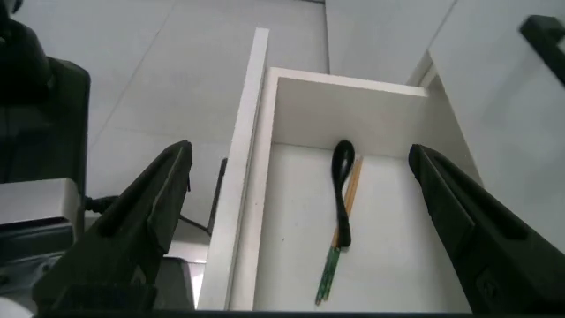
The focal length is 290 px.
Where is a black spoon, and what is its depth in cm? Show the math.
Pixel: (344, 151)
Edge pixels: (343, 140), (343, 246)
Apparent size = 246 − 140 = 106 px
Real size ≈ 14.6 cm
Distance = focal length × real size ÷ apparent size = 290 × 14.6 ÷ 106 = 39.9 cm
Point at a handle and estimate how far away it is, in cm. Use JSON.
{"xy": [540, 32], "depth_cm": 21.1}
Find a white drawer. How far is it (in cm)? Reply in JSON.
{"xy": [320, 109], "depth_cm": 38.5}
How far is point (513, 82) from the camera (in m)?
0.256
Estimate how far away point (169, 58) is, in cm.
116.0
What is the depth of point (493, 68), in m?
0.283
